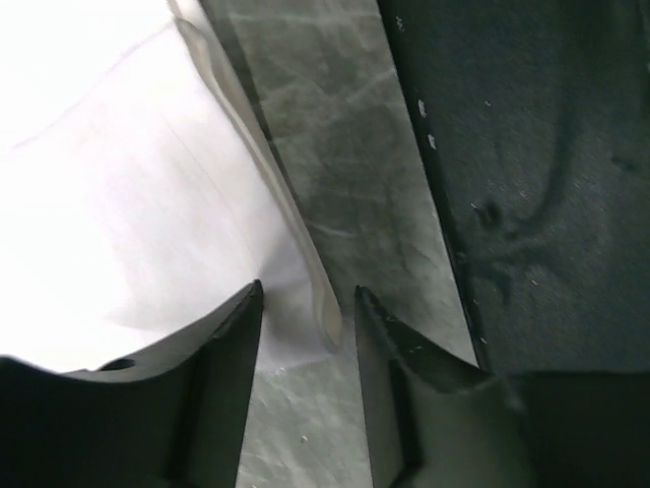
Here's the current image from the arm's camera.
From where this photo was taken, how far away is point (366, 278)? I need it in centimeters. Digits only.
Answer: 15.0
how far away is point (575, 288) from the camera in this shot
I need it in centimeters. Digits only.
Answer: 13.0
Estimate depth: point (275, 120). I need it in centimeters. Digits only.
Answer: 14.1
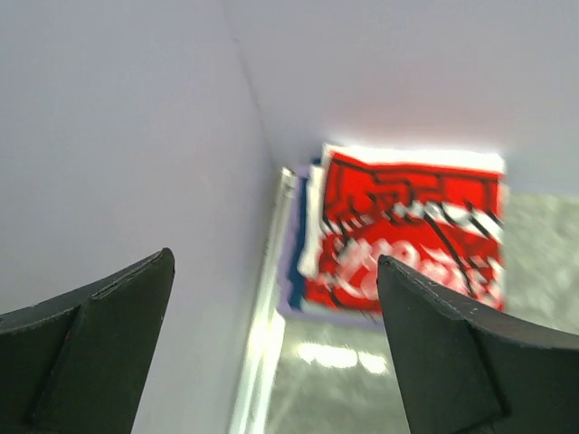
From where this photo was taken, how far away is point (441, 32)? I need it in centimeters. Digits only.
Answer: 30.6
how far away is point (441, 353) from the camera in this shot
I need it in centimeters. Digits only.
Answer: 8.7
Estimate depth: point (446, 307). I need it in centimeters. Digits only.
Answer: 8.9
